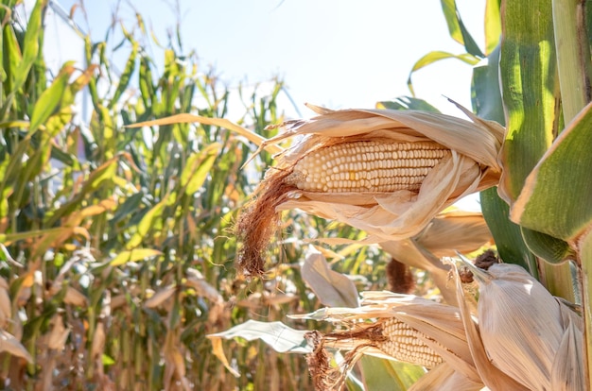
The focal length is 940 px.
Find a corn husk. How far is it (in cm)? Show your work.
Location: (374, 205)
Opposite edges: (239, 218), (500, 143)
Apparent size = √((500 - 239)² + (218 - 143)²) = 272 px
Actual size ≈ 24.1 cm
Distance from the camera = focal length · actual size / apparent size = 940 · 24.1 / 272 = 83.3 cm
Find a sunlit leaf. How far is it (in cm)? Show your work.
Location: (216, 124)
Opposite edges: (129, 126), (280, 148)
Apparent size = √((280 - 129)² + (148 - 126)²) = 153 px
Actual size ≈ 16.3 cm
Distance from the camera = focal length · actual size / apparent size = 940 · 16.3 / 153 = 100.1 cm
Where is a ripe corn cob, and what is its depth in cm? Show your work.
Location: (366, 165)
Opposite edges: (287, 178), (449, 152)
Apparent size = √((449 - 287)² + (178 - 152)²) = 164 px
Actual size ≈ 14.4 cm
Distance from the camera = focal length · actual size / apparent size = 940 · 14.4 / 164 = 82.5 cm
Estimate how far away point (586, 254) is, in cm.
76.5
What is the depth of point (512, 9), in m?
0.83
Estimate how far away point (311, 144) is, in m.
0.83
